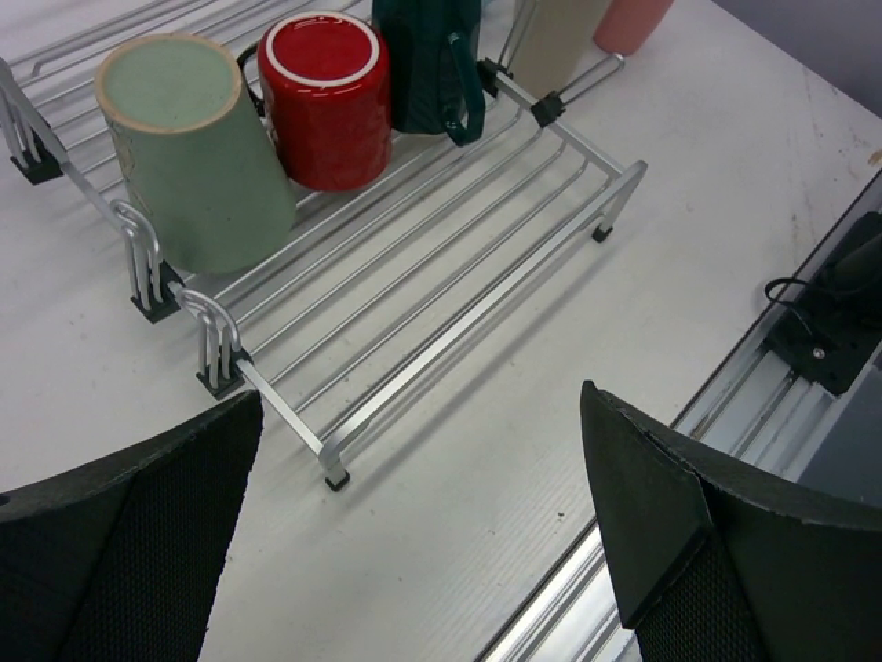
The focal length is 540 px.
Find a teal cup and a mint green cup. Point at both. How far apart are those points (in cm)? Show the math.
Teal cup: at (430, 35), depth ≈ 34.9 cm
Mint green cup: at (203, 173), depth ≈ 28.9 cm
Gap in the image plane ≈ 16.3 cm
Depth gap = 34.9 - 28.9 = 6.0 cm
Distance = √(gap in the image plane² + depth gap²) = √(16.3² + 6.0²) = 17.4 cm
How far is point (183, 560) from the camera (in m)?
0.105
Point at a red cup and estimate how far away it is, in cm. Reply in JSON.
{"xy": [323, 61], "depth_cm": 32.8}
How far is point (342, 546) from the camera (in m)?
0.342
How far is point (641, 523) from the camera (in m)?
0.106
